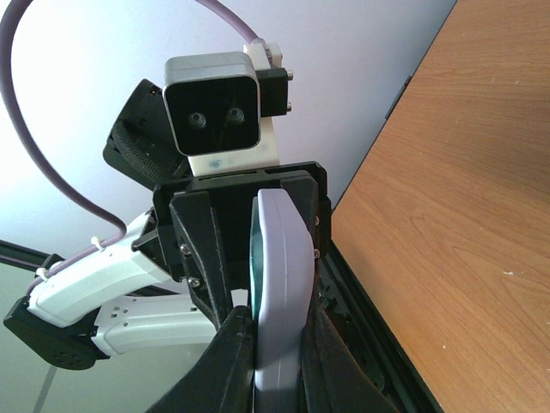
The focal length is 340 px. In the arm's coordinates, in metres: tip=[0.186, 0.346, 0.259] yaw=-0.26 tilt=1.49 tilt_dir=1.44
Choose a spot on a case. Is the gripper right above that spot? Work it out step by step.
Case: pixel (284, 284)
Where the gripper would land: right of the picture
Offset right in the picture ≈ 0.022 m, ignoring height (the point only appears left of the landing spot because of the viewpoint)
Offset up in the picture ≈ -0.009 m
Picture right, in the arm's axes = (cos(yaw), sin(yaw)) = (cos(-0.26), sin(-0.26)) = (0.966, -0.257)
Picture up, in the arm's axes = (-sin(yaw), cos(yaw)) = (0.257, 0.966)
Move = offset right × picture right + offset up × picture up = 0.022 × (0.966, -0.257) + (-0.009) × (0.257, 0.966) = (0.019, -0.014) m
Target = tip + move = (0.186, 0.346) + (0.019, -0.014) = (0.205, 0.332) m
Distance to move = √(0.019² + (-0.014)²) = 0.024 m
Lined up (within 0.02 m)? 0.024 ≥ 0.02, so no
